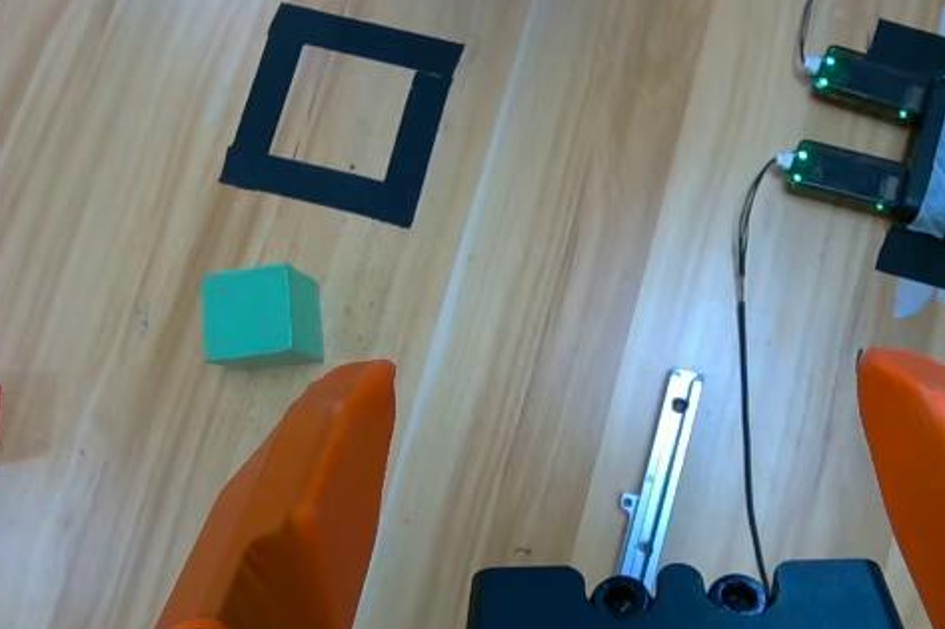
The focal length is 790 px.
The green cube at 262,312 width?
5.0 centimeters
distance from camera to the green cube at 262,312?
34.6 centimeters
